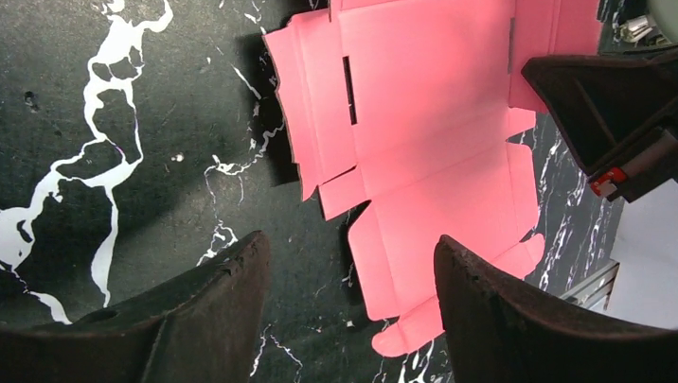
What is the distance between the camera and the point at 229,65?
16.5 cm

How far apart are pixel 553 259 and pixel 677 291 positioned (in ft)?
1.083

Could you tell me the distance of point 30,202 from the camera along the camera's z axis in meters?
0.134

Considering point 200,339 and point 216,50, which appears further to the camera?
point 216,50

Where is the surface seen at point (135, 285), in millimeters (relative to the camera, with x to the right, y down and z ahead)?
(-79, 37, 163)

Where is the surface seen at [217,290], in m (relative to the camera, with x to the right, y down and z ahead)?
(-0.028, 0.023, 0.096)

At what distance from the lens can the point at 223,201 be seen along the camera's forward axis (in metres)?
0.178

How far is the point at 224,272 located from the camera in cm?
10.4

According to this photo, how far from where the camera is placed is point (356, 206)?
9.14 inches

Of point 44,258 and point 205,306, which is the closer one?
point 205,306

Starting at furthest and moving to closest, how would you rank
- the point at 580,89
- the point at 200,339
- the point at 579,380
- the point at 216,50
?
1. the point at 580,89
2. the point at 216,50
3. the point at 200,339
4. the point at 579,380

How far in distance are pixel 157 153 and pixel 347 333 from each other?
16.1cm

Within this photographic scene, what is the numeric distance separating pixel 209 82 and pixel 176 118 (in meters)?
0.019

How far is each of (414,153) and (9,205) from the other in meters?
0.189

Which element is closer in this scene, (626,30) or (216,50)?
(216,50)

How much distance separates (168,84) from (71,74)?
0.030 metres

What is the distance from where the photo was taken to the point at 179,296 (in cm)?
8.9

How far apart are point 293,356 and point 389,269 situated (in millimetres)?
77

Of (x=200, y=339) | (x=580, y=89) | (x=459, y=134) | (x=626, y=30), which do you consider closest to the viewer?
(x=200, y=339)

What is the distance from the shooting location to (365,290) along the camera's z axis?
248mm

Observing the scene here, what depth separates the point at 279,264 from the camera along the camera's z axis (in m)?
0.207

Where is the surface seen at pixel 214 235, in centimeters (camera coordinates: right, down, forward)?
(-5.4, 1.9, 18.0)

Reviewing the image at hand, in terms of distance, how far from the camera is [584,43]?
223 mm
